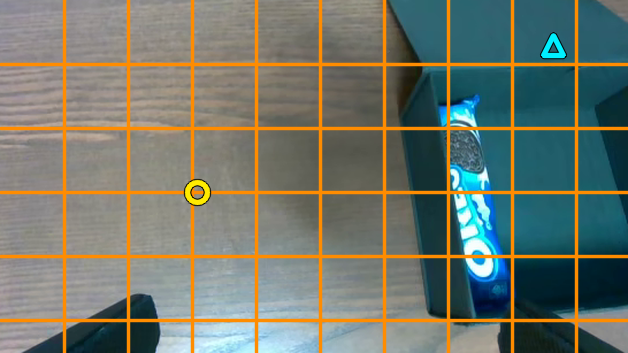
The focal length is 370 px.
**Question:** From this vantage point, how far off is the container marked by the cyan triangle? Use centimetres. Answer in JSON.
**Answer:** {"value_cm": 29.2}

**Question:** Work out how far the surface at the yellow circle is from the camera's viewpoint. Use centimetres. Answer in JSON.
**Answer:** {"value_cm": 33.0}

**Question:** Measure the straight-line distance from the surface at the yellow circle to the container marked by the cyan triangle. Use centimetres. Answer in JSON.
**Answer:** {"value_cm": 31.9}

